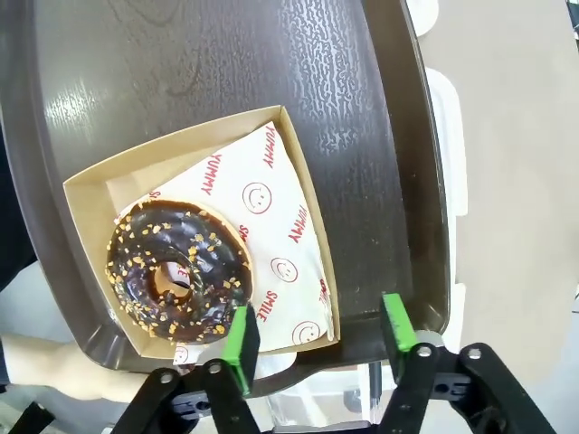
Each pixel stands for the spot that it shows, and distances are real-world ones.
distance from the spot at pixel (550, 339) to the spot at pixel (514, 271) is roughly 20.0 centimetres
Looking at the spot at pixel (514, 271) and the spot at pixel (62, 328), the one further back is the spot at pixel (62, 328).
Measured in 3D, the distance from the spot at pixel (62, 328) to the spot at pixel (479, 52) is 262.2 centimetres.
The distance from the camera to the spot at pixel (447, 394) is 8.8 centimetres.
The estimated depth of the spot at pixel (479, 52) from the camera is 32.4 centimetres.
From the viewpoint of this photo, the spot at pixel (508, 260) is 40.0 centimetres away.
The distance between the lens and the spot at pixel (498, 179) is 36.9 centimetres.
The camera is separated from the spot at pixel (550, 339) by 43.1 centimetres.
